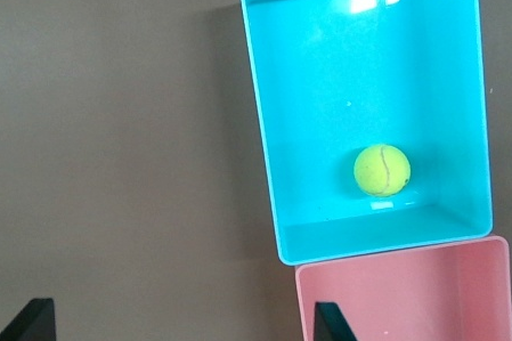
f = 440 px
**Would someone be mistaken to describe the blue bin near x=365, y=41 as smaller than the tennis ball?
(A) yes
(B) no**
A

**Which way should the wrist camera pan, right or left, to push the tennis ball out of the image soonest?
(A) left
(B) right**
A

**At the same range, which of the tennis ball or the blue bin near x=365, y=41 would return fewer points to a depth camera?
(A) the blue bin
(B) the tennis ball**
B

